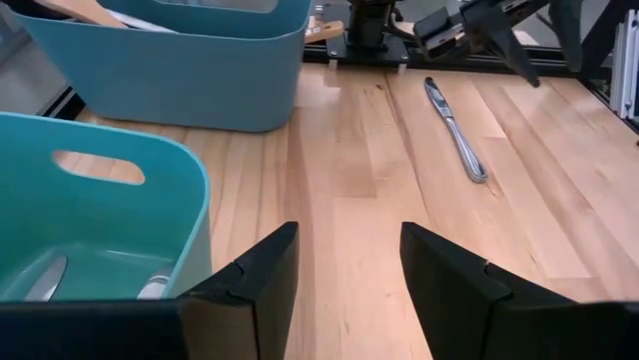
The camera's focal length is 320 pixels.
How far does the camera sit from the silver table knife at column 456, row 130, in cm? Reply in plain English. Close to 39.7 cm.
